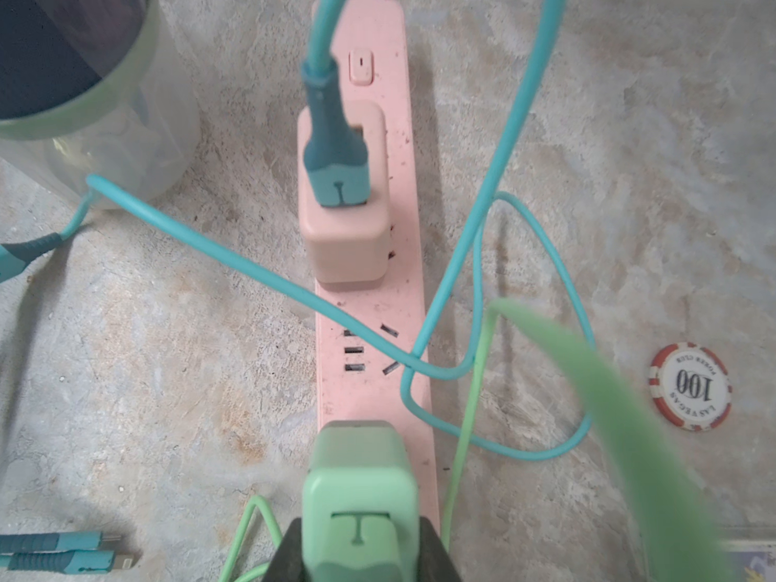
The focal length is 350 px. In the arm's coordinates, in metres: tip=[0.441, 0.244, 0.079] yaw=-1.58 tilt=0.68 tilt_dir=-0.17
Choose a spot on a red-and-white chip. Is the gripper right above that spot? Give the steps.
Red-and-white chip: pixel (688, 373)
Where the gripper would land: (359, 534)
Error right in the picture ≈ 0.178 m
Error up in the picture ≈ 0.050 m
Picture right, in the arm's axes = (cos(yaw), sin(yaw)) = (cos(-1.58), sin(-1.58)) = (-0.009, -1.000)
Picture up, in the arm's axes = (-sin(yaw), cos(yaw)) = (1.000, -0.009)
Move = error right · picture right + error up · picture up = 0.178 · (-0.009, -1.000) + 0.050 · (1.000, -0.009) = (0.048, -0.178) m
Target = tip + move = (0.441, 0.244) + (0.048, -0.178) = (0.489, 0.066) m
Distance to move = √(0.048² + (-0.178)²) = 0.184 m
Lined up (within 0.02 m)? 0.184 ≥ 0.02, so no
